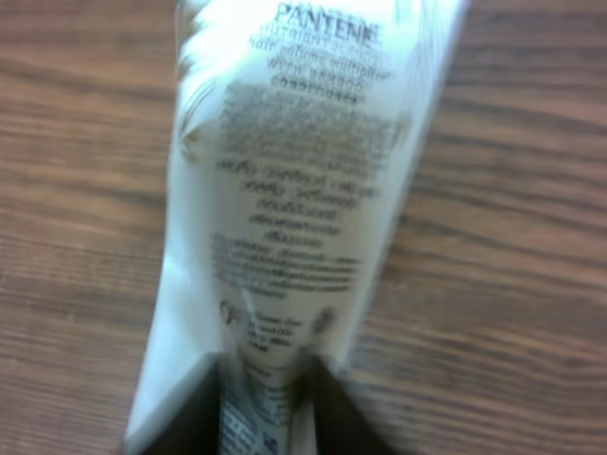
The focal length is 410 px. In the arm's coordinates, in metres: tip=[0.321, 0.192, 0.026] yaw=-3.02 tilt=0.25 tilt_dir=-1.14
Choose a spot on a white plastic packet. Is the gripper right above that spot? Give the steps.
White plastic packet: pixel (307, 94)
Where the gripper would land: (274, 315)
Gap right in the picture ≈ 0.009 m
Gap up in the picture ≈ 0.065 m
Picture right, in the arm's axes = (cos(yaw), sin(yaw)) = (cos(-3.02), sin(-3.02)) = (-0.993, -0.121)
Picture up, in the arm's axes = (-sin(yaw), cos(yaw)) = (0.121, -0.993)
Move = gap right × picture right + gap up × picture up = 0.009 × (-0.993, -0.121) + 0.065 × (0.121, -0.993) = (-0.001, -0.066) m
Target = tip + move = (0.321, 0.192) + (-0.001, -0.066) = (0.320, 0.126) m
Distance to move = √((-0.001)² + (-0.066)²) = 0.066 m
Lined up (within 0.02 m)? 0.066 ≥ 0.02, so no
